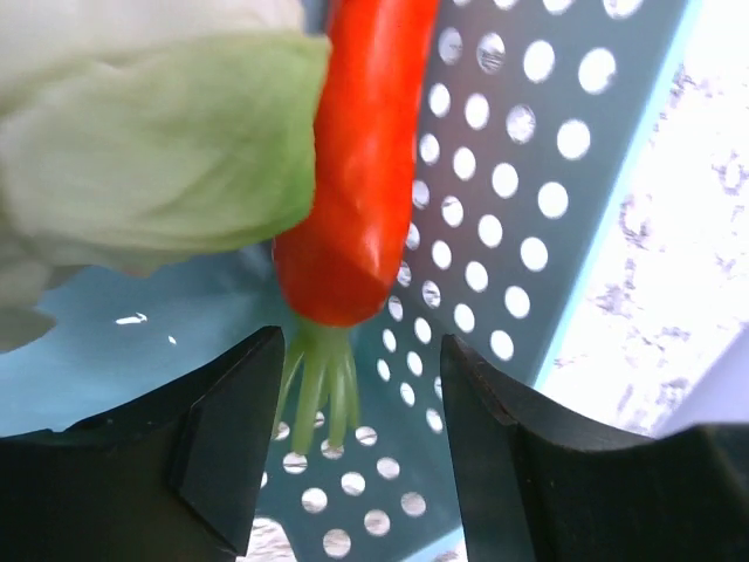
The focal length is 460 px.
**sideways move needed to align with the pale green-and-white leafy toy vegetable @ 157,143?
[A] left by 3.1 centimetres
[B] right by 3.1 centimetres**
A

